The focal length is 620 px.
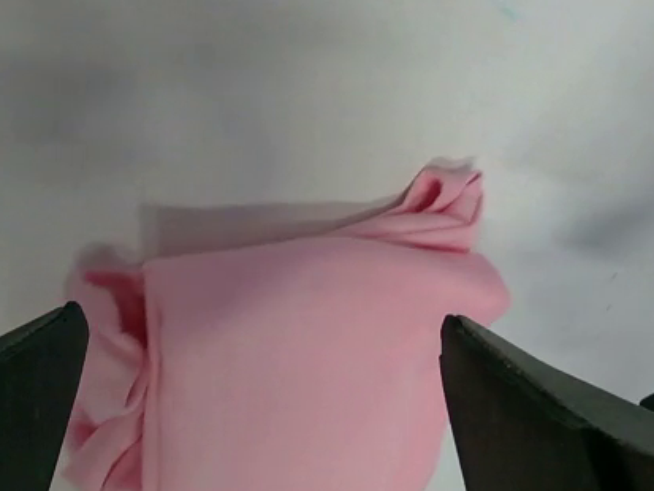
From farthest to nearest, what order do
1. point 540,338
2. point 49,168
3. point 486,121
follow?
point 540,338 → point 486,121 → point 49,168

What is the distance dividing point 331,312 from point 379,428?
0.085m

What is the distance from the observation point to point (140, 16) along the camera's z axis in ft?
0.608

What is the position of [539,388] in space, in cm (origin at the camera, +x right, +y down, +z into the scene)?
(3.3, 2.2, 9.8)

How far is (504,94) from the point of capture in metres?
0.295

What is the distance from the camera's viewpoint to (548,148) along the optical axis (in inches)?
13.22

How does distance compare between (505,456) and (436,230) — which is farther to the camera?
(436,230)

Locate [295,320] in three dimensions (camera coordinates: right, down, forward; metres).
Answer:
(-0.013, 0.030, 0.249)

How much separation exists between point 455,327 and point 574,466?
2.41 inches

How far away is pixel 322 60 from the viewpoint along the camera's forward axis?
23.0 cm

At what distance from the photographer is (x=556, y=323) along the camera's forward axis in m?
0.450

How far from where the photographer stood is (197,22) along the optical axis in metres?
0.196

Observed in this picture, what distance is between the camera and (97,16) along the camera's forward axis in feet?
0.585

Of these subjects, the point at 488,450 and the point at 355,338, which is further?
the point at 355,338

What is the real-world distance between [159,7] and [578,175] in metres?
0.268

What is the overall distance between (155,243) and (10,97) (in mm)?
74

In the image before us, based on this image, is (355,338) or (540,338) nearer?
(355,338)

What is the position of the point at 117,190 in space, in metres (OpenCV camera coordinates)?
(-0.072, -0.019, 0.210)

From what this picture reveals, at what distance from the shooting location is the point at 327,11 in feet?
0.724

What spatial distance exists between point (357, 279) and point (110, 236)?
101 mm

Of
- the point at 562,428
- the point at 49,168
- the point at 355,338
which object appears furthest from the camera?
the point at 355,338

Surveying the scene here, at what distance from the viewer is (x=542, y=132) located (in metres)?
0.326

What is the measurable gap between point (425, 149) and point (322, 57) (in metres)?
0.076
